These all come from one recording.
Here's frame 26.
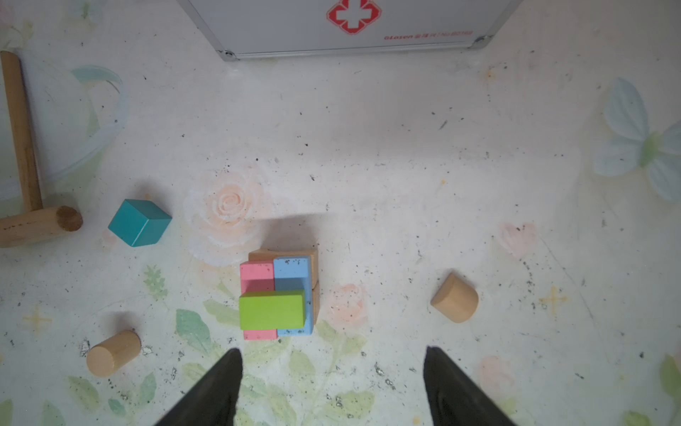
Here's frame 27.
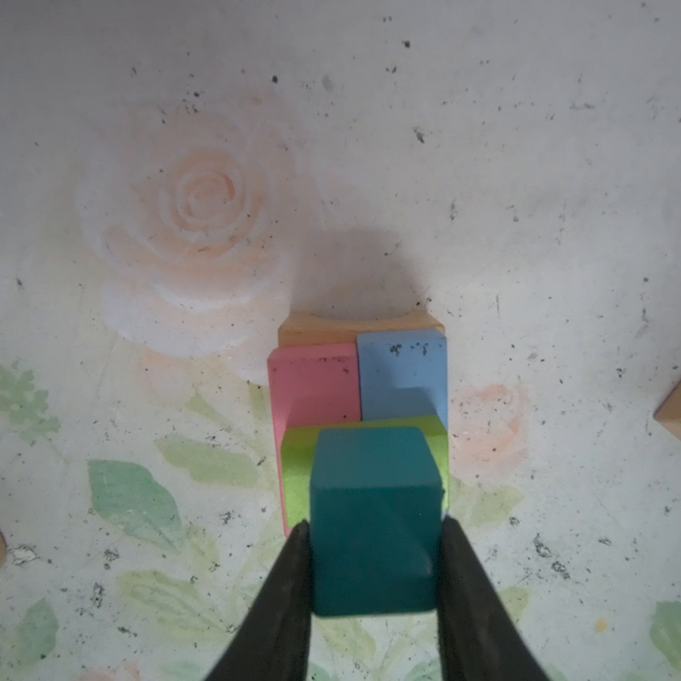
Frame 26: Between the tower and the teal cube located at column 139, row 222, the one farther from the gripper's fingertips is the teal cube.
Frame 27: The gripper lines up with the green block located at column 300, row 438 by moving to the left.
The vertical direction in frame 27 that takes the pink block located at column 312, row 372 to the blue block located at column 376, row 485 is down.
